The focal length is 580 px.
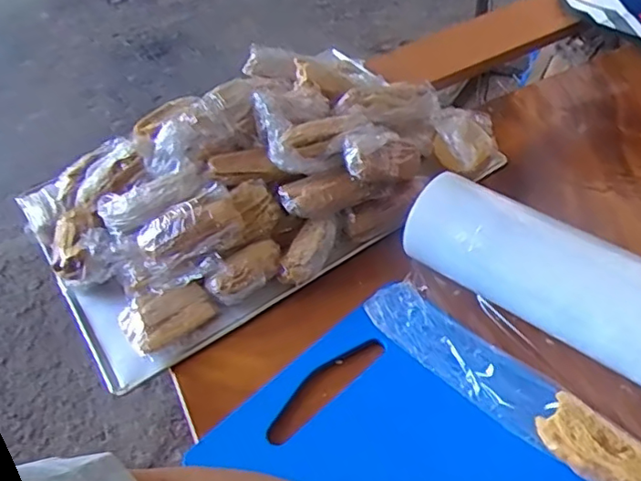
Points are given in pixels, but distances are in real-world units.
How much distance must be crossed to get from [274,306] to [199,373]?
89mm

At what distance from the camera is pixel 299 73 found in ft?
1.890

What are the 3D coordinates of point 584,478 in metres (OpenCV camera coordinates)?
(0.172, 0.156, 0.383)

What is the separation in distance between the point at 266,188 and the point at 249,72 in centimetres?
14.6

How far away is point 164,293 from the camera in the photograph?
509 millimetres

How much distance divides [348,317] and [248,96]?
0.756 feet

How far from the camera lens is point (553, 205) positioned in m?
0.563

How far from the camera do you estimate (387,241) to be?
558 mm

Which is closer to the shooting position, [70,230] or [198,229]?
[198,229]

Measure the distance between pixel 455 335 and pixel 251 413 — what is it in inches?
6.64

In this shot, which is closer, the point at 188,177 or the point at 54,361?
the point at 188,177

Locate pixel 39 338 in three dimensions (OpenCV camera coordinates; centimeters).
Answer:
(-68.1, 23.7, 141.8)

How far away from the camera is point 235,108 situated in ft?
1.808

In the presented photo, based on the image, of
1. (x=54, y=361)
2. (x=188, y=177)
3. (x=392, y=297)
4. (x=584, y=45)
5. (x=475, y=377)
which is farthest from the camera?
(x=54, y=361)

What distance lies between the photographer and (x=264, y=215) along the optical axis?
1.760ft

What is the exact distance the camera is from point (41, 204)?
2.046 feet

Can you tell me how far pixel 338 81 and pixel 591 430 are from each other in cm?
38.7

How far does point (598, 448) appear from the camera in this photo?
37.8 cm

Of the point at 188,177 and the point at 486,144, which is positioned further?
the point at 486,144

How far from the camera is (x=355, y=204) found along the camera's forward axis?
21.59 inches

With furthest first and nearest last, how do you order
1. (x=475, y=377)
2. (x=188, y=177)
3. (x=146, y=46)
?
(x=146, y=46), (x=188, y=177), (x=475, y=377)

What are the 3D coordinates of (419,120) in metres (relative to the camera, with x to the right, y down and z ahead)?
(0.106, -0.129, 0.627)
